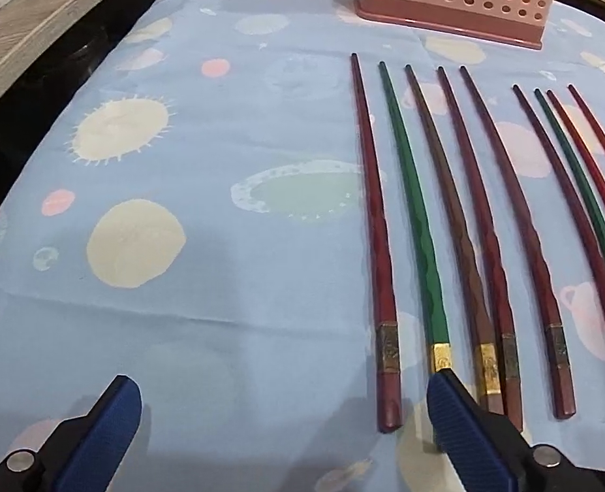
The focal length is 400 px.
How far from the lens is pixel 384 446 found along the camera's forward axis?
0.400 feet

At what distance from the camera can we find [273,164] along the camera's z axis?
0.196 m

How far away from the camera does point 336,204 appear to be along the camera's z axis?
0.595ft

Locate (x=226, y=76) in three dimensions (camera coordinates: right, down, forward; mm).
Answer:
(-49, -112, 245)

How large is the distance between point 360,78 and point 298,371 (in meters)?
0.188

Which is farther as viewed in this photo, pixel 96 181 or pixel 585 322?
pixel 96 181

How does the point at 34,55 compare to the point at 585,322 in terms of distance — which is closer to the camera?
the point at 585,322

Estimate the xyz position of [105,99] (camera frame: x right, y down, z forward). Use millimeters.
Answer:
(-132, -101, 236)

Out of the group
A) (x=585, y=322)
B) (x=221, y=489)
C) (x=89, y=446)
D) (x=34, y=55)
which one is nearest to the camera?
(x=89, y=446)

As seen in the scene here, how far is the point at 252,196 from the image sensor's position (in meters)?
0.184

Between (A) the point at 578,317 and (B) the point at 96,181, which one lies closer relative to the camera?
(A) the point at 578,317

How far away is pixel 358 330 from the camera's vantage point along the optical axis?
0.147 metres

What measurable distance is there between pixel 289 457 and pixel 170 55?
0.902 ft

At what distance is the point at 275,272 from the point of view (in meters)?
0.161

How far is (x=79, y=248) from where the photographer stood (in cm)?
16.6

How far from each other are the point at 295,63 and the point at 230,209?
0.134 meters

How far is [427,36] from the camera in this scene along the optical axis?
0.946ft

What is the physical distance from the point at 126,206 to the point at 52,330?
0.070 meters

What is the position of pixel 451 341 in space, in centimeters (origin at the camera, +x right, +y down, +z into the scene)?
(5.8, 3.6, 14.4)

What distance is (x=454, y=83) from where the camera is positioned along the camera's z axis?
9.72 inches

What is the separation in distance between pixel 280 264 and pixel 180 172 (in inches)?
2.96

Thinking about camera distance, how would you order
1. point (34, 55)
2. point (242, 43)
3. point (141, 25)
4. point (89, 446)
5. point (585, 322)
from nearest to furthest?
point (89, 446) < point (585, 322) < point (34, 55) < point (242, 43) < point (141, 25)

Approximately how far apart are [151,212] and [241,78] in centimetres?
11.7
